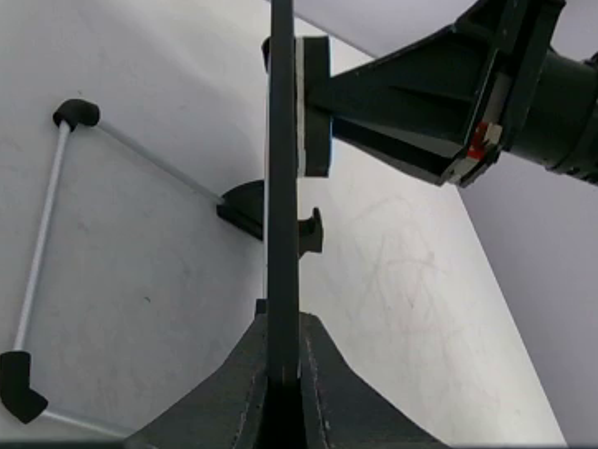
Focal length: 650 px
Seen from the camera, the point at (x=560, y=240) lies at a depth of 809 millimetres.
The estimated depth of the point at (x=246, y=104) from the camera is 461 millimetres.
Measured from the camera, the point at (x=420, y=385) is 495 millimetres away.
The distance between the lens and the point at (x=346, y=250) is 489 millimetres.
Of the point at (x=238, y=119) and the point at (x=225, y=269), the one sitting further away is the point at (x=238, y=119).
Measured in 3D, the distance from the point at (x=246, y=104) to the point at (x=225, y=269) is 151 millimetres.
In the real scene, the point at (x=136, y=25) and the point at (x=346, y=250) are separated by 216 millimetres, point to point.
